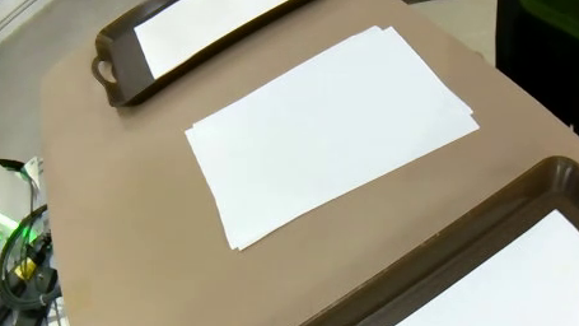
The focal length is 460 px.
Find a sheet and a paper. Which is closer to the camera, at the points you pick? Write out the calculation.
Sheet: at (364, 107), depth ≈ 52.1 cm
Paper: at (545, 307), depth ≈ 36.6 cm
Compare the depths: 36.6 < 52.1
Closer: paper
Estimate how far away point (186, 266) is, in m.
0.474
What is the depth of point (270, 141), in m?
0.528
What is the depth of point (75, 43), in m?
2.720
